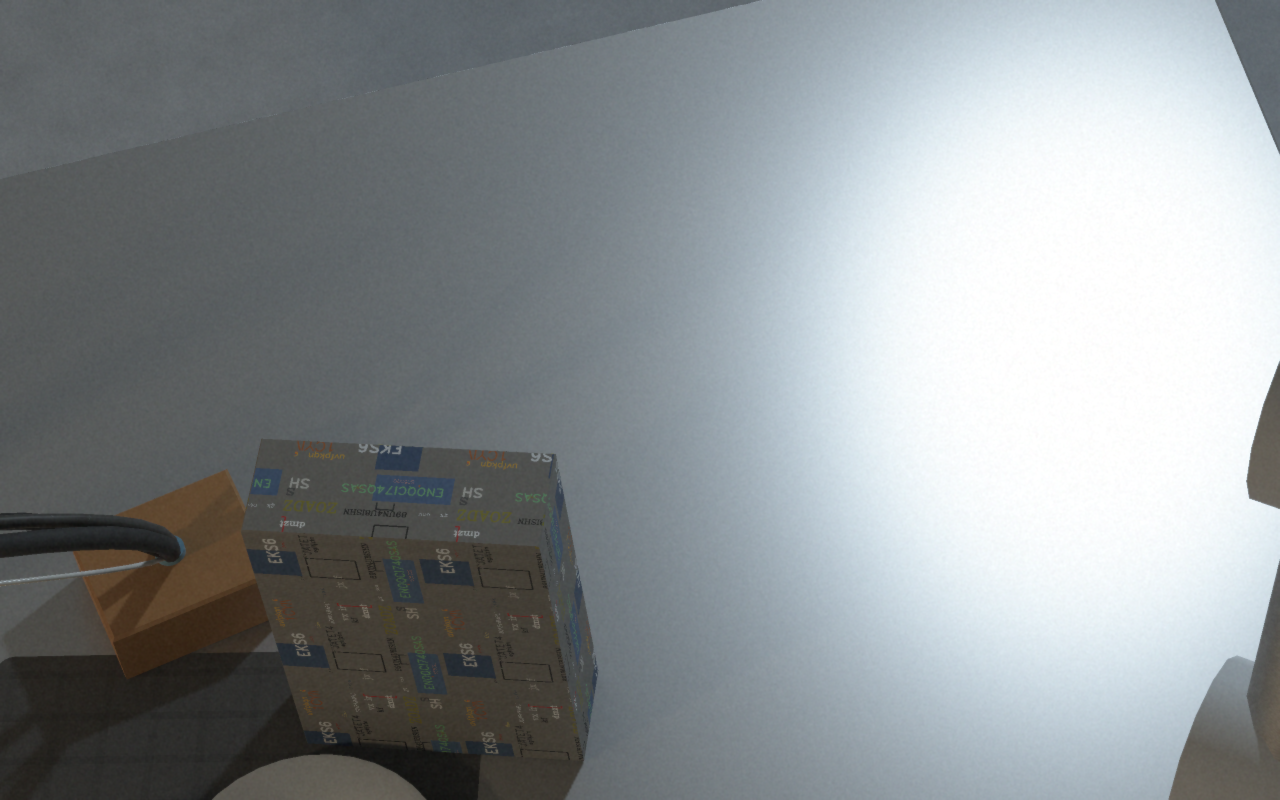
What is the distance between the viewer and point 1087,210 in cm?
253.9

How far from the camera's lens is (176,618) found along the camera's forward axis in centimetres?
237.5

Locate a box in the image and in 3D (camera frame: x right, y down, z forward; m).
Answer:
(424, 597), at (-0.118, 0.108, 2.214)

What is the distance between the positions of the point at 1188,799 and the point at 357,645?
495 millimetres

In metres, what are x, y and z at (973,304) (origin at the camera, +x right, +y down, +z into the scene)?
(0.207, -0.059, 2.505)

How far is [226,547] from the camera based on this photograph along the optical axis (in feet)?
7.862

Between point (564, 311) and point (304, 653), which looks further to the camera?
point (564, 311)

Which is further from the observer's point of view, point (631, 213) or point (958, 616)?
point (631, 213)

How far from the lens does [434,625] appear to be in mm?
2237

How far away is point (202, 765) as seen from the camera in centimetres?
236.3

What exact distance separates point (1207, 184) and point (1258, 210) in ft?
0.124

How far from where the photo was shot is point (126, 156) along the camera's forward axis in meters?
2.640

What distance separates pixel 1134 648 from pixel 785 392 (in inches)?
11.04

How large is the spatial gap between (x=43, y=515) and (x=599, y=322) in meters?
0.440

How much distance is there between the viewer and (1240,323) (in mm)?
2477

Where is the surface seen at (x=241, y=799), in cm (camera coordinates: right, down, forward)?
(-23.0, 23.0, 232.9)

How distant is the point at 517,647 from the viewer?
7.364ft

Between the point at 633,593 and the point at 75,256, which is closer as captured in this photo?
the point at 633,593
